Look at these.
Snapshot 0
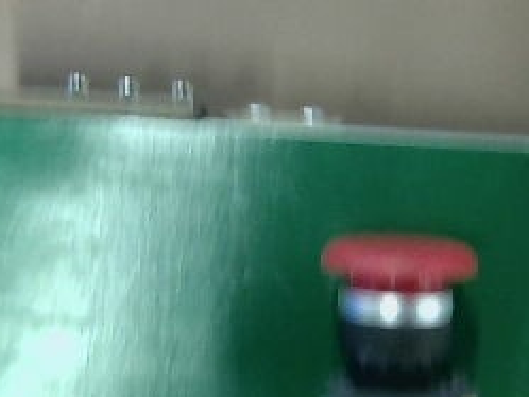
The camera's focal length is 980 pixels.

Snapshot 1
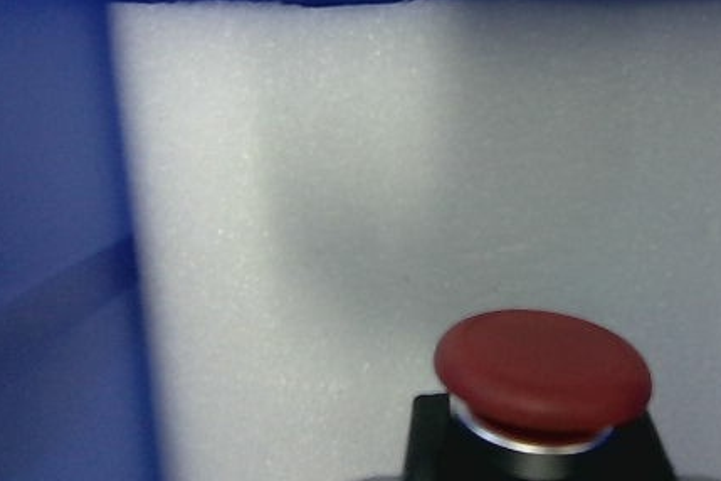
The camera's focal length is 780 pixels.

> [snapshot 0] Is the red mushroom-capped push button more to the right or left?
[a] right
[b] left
[a]
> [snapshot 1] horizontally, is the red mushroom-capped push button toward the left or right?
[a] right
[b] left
[a]
